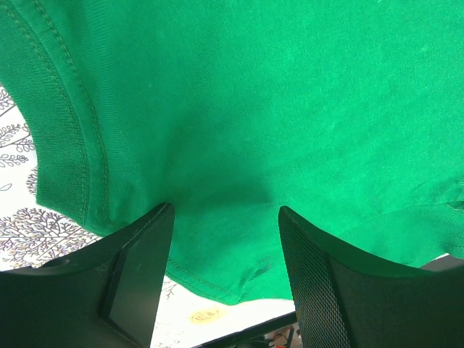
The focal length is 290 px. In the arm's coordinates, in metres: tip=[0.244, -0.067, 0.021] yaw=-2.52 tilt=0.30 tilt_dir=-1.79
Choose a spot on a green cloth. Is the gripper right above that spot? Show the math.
Green cloth: at (233, 110)
Spot straight below the gripper: (220, 201)
Error right in the image ≈ 0.006 m
Error up in the image ≈ 0.053 m
Image right, in the arm's axes = (cos(yaw), sin(yaw)) = (cos(-2.52), sin(-2.52)) = (-0.813, -0.582)
Image up, in the arm's axes = (-sin(yaw), cos(yaw)) = (0.582, -0.813)
Move = error right × image right + error up × image up = 0.006 × (-0.813, -0.582) + 0.053 × (0.582, -0.813) = (0.026, -0.047) m
Target = tip + move = (0.244, -0.067) + (0.026, -0.047) = (0.270, -0.114) m
Length of the move = √(0.026² + (-0.047)²) = 0.054 m
Lined up (within 0.02 m)? 0.054 ≥ 0.02, so no
